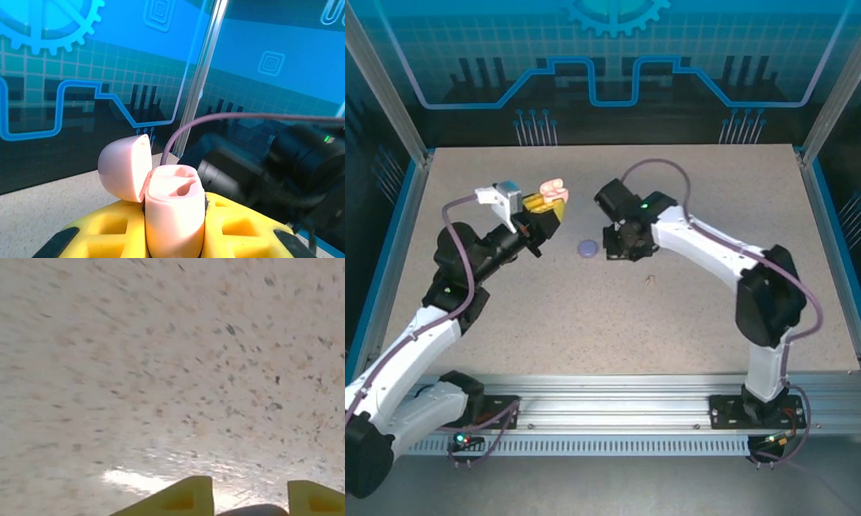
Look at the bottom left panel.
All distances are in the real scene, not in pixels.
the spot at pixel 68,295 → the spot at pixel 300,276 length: 11 centimeters
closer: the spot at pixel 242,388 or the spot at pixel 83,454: The spot at pixel 242,388
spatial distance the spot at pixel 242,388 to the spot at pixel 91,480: 9 centimeters
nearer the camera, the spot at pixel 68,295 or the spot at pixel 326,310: The spot at pixel 326,310
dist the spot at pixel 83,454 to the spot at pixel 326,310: 13 centimeters
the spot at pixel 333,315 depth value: 19 centimeters
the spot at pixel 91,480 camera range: 25 centimeters
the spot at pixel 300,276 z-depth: 19 centimeters
